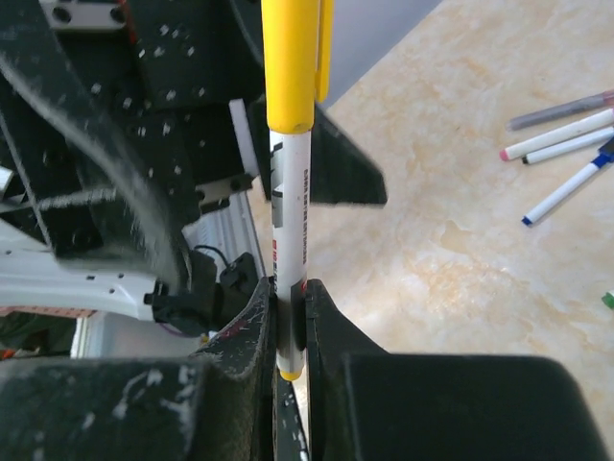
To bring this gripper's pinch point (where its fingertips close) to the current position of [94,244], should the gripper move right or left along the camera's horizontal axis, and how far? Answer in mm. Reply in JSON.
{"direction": "left", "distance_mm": 74}

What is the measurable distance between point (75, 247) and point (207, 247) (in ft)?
1.751

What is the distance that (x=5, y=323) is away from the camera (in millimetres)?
2503

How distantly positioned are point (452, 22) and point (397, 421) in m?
0.584

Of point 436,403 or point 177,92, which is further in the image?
point 177,92

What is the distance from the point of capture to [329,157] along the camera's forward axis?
142 millimetres

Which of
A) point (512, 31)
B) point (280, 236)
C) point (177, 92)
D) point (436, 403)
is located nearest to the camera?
point (436, 403)

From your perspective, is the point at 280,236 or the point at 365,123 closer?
the point at 280,236

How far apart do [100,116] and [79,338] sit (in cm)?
96.9

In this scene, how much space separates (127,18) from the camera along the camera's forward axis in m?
0.149

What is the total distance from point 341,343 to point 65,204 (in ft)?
0.362

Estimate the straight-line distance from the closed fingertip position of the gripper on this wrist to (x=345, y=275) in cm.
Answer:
30.7

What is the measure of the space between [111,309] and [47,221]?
13.02 inches

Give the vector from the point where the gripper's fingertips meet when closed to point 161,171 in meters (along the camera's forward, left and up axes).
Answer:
(0.009, 0.058, 0.046)

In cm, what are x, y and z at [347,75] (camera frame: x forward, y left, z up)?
(63.9, -7.0, 27.0)

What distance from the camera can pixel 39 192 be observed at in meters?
0.127

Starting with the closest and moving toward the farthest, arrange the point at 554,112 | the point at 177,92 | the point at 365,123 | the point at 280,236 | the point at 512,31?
the point at 280,236 → the point at 177,92 → the point at 554,112 → the point at 512,31 → the point at 365,123

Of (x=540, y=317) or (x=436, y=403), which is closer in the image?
(x=436, y=403)

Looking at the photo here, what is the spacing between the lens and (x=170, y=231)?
0.091 m

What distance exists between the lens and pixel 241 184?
19.2cm

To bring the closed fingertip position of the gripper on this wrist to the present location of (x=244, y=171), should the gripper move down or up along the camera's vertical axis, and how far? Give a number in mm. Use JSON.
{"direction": "up", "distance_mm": 53}

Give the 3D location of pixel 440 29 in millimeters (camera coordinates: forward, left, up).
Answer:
(506, -182, 278)

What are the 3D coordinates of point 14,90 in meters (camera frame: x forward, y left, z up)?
(0.122, 0.096, 0.047)

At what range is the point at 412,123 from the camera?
1.557ft

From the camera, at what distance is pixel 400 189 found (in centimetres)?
44.6

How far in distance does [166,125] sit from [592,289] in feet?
1.052

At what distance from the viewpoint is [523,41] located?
1.358 ft
